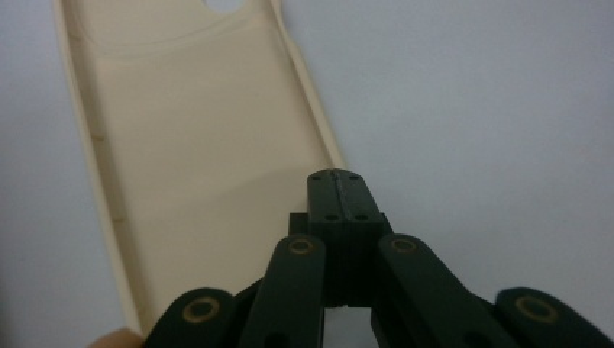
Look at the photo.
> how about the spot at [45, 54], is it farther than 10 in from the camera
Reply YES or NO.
NO.
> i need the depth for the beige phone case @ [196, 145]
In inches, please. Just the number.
5
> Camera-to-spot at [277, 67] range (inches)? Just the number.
5
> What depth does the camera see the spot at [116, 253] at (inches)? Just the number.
4
